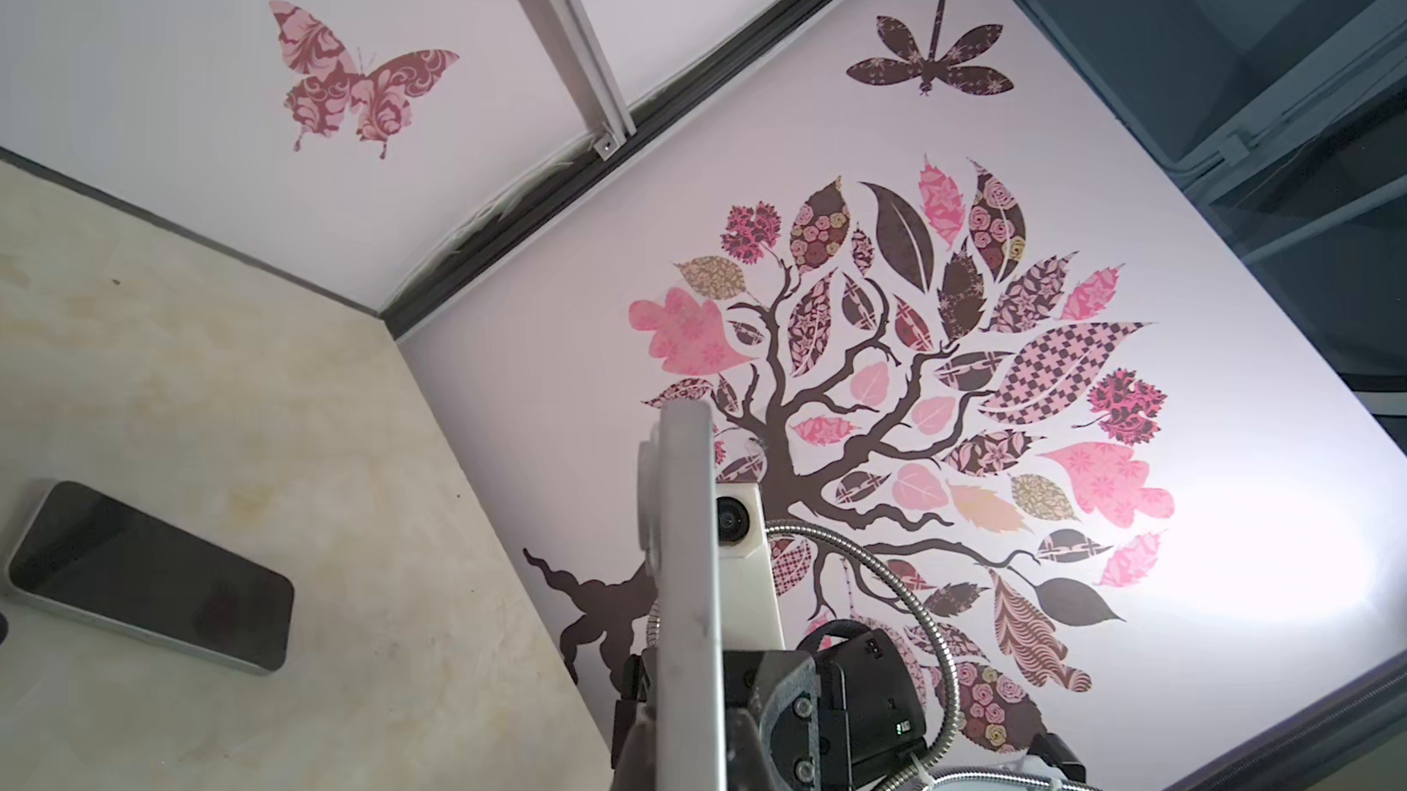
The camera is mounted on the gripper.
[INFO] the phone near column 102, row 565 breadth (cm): 6.5
